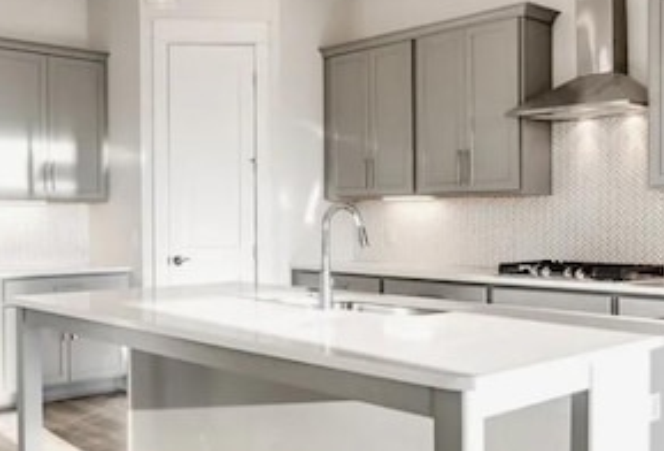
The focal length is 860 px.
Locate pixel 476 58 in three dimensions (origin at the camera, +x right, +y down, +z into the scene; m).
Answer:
(0.85, -0.97, 5.00)

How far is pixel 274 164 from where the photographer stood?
579 cm

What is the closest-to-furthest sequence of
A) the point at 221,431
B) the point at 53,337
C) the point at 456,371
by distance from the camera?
1. the point at 456,371
2. the point at 221,431
3. the point at 53,337

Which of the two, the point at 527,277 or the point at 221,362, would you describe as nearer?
the point at 221,362

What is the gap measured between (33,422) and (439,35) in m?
3.17

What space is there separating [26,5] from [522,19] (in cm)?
347

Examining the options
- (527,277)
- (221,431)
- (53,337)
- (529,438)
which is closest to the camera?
(529,438)

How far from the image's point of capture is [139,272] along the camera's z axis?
578cm

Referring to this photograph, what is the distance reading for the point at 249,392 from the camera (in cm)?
320

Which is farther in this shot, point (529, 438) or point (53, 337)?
point (53, 337)

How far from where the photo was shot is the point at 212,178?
19.1 ft

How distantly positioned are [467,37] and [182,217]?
2.20 m

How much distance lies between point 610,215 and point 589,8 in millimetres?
1125

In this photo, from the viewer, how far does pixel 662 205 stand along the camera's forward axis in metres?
4.46

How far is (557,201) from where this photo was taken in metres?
4.95

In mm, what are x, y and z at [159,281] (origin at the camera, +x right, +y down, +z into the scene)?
(-1141, 372, 5749)

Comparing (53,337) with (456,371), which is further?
(53,337)

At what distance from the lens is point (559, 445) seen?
223 centimetres

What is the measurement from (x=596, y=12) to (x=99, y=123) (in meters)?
3.43

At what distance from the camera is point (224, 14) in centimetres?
579

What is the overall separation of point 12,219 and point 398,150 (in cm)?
270

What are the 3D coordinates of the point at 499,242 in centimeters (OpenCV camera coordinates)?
(103, 10, 529)

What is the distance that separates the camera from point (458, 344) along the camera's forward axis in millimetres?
2191
